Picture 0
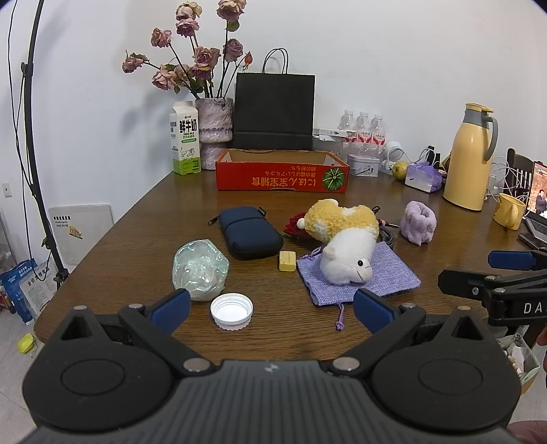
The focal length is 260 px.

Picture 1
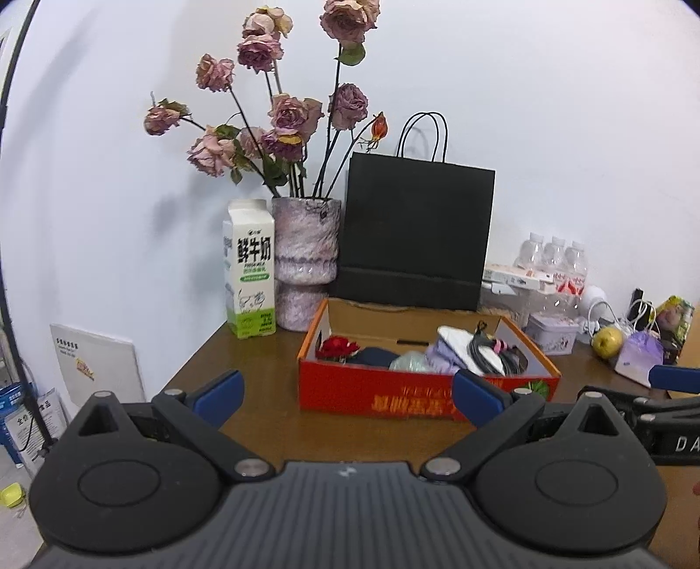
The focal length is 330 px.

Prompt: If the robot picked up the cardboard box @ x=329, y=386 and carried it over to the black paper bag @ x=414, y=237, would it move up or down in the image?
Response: up

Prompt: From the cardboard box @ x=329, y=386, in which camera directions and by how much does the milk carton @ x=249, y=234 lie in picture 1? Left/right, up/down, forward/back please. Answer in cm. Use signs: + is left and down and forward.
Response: 13.8, -19.9, 14.5

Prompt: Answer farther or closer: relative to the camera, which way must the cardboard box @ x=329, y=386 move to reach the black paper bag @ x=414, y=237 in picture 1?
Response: farther

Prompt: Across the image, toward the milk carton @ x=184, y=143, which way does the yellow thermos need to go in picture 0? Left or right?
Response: left

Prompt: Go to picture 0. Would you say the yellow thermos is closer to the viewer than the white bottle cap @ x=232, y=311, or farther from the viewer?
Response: farther

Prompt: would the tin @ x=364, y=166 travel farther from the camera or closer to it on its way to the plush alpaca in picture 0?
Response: closer

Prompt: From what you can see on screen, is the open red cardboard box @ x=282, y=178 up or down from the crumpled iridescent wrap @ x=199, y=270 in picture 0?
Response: up

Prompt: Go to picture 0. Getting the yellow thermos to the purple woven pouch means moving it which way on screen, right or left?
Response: left

